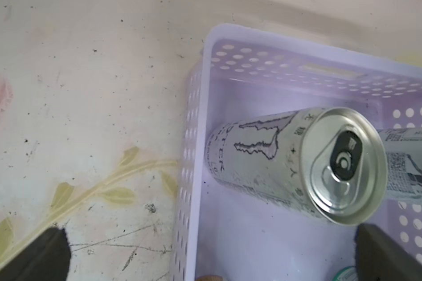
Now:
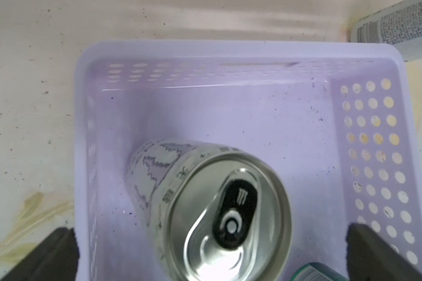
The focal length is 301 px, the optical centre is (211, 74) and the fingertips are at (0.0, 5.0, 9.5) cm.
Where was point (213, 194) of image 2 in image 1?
[332, 137]
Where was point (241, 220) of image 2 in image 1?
[350, 161]
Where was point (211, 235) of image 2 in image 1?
[329, 166]
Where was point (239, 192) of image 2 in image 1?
[350, 140]
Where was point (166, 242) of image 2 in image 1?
[299, 163]
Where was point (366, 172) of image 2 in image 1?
[415, 207]
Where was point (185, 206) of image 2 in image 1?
[311, 140]
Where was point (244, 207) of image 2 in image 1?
[353, 152]
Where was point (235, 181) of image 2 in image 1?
[346, 132]
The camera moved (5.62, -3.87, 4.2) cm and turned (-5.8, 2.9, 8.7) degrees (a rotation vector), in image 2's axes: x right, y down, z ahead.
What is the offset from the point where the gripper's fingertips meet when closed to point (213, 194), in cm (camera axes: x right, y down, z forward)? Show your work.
In image 1: (332, 137)
Lens distortion: small
Without the rotation = (332, 137) rotated by (5.8, -2.9, -8.7) degrees = (319, 88)
Parallax in x = 319 - 213 = 106 px
Pixels from centre = 319 - 211 = 108 px
Depth = (focal length · move right - pixels from centre · move ahead) / parallax = (301 · 5.62 - 108 · 4.2) / 106 = (1691.62 - 453.6) / 106 = 1238.02 / 106 = 11.7 cm
Right of the camera ≈ 0.1 cm
Down from the camera ≈ 4.4 cm
Offset = (right, down, depth) - fingertips = (0.1, 4.4, 11.7) - (0.0, 5.0, 9.5) = (0.1, -0.6, 2.2) cm
Would the fingertips close on that exact spot? no
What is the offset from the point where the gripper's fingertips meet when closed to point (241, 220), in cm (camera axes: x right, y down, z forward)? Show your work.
In image 1: (350, 161)
Lens distortion: small
Without the rotation = (350, 161) rotated by (5.8, -2.9, -8.7) degrees = (338, 108)
Parallax in y = 108 - 220 = -112 px
Pixels from centre = 108 - 74 = 34 px
Depth = (focal length · move down - pixels from centre · move ahead) / parallax = (301 · (-3.87) - 34 · 4.2) / (-112) = (-1164.87 - 142.8) / (-112) = -1307.67 / (-112) = 11.7 cm
Right of the camera ≈ 1.2 cm
Down from the camera ≈ 5.3 cm
Offset = (right, down, depth) - fingertips = (1.2, 5.3, 11.7) - (0.0, 5.0, 9.5) = (1.2, 0.3, 2.2) cm
Would the fingertips close on that exact spot? no
